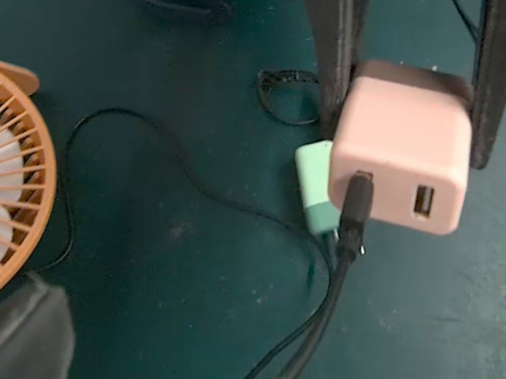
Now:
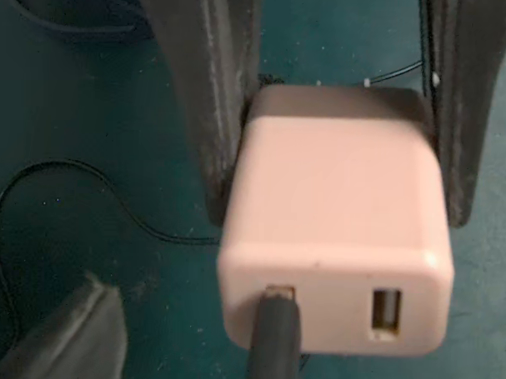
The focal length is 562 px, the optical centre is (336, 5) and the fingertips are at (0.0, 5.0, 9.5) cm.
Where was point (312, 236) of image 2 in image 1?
[387, 147]
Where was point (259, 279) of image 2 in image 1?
[353, 165]
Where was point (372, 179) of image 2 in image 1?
[427, 123]
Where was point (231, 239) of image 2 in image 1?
[340, 139]
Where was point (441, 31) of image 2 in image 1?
[486, 42]
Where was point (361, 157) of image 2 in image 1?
[423, 110]
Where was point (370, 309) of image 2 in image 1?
[414, 197]
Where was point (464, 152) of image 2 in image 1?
[488, 121]
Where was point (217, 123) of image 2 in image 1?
[336, 75]
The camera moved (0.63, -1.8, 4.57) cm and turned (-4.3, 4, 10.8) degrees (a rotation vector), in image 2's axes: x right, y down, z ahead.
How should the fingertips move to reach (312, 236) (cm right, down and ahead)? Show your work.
In image 1: (387, 147)
Lens distortion: small
With the camera's turn undone = (387, 147) rotated by (4.3, -4, -10.8) degrees = (369, 94)
Parallax in y = 94 - 236 = -142 px
Pixels from centre = 94 - 5 = 89 px
Depth = (focal length * move down - pixels from centre * move ahead) / parallax = (562 * (-1.8) - 89 * 4.57) / (-142) = (-1011.6 - 406.73) / (-142) = -1418.33 / (-142) = 10.0 cm
Right of the camera ~ -0.4 cm
Down from the camera ~ 3.9 cm
Offset = (right, down, depth) - fingertips = (-0.4, 3.9, 10.0) - (0.0, 5.0, 9.5) = (-0.4, -1.1, 0.5) cm
Between the fingers? maybe
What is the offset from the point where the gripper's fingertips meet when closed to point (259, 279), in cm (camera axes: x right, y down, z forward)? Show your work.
In image 1: (353, 165)
Lens distortion: small
With the camera's turn undone = (353, 165) rotated by (4.3, -4, -10.8) degrees = (339, 118)
Parallax in y = 118 - 279 = -161 px
Pixels from centre = 118 - 5 = 113 px
Depth = (focal length * move down - pixels from centre * move ahead) / parallax = (562 * (-1.8) - 113 * 4.57) / (-161) = (-1011.6 - 516.41) / (-161) = -1528.01 / (-161) = 9.5 cm
Right of the camera ~ -1.3 cm
Down from the camera ~ 4.4 cm
Offset = (right, down, depth) - fingertips = (-1.3, 4.4, 9.5) - (0.0, 5.0, 9.5) = (-1.3, -0.6, 0.0) cm
Between the fingers? yes
